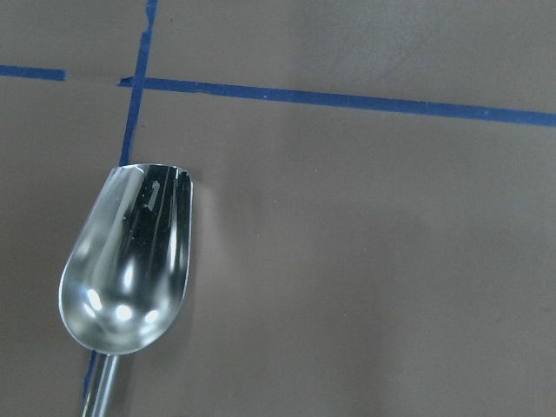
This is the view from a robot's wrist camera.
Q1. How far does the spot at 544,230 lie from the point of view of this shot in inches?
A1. 12 in

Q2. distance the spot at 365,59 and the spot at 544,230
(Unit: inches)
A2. 7 in

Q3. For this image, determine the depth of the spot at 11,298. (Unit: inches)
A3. 14 in

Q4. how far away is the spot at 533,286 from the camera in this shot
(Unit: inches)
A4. 12 in

